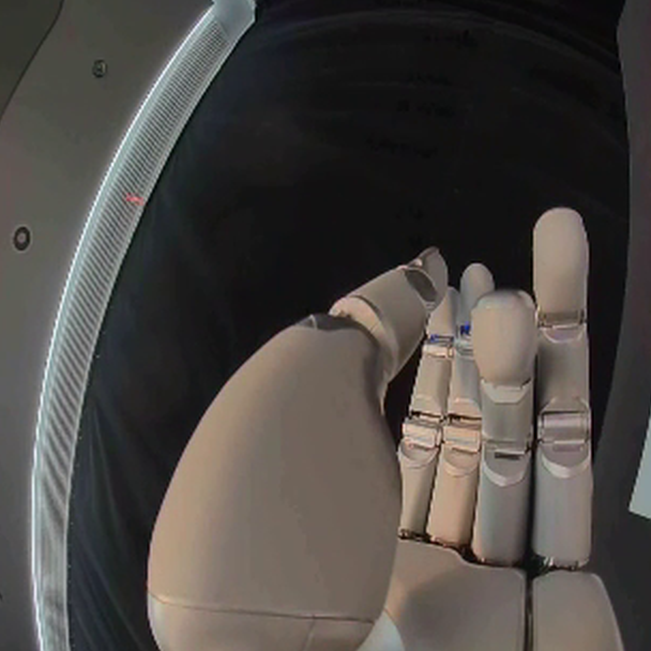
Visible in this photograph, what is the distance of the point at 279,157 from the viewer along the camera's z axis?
2.936 ft

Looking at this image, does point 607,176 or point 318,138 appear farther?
point 318,138

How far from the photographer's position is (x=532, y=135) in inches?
20.89

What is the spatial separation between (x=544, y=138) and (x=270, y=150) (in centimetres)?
80.9

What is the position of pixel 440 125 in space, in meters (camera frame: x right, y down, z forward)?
(0.277, -0.421, 0.650)

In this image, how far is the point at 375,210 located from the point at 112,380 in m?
1.19

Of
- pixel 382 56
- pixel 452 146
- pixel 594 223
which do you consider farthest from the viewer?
pixel 382 56

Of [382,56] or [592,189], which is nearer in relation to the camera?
[592,189]

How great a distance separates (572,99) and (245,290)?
3.257 ft

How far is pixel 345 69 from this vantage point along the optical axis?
877mm

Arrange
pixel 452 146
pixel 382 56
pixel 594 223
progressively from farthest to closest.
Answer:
pixel 382 56 > pixel 452 146 > pixel 594 223

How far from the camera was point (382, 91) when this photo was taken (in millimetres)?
773

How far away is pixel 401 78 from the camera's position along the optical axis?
753mm

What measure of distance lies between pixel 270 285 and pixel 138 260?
0.86 meters

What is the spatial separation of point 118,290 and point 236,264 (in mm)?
833

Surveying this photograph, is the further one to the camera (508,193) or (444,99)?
(444,99)

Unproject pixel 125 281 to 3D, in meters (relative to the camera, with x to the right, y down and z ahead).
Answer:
(-0.954, -0.188, 1.222)

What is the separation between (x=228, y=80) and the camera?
129.0cm

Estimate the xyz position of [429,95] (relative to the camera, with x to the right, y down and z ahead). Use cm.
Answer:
(26.7, -52.4, 69.1)

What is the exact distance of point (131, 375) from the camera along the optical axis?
1011 millimetres

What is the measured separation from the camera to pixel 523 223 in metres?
0.49

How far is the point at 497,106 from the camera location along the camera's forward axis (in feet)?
1.94

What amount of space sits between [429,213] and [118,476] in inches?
50.21
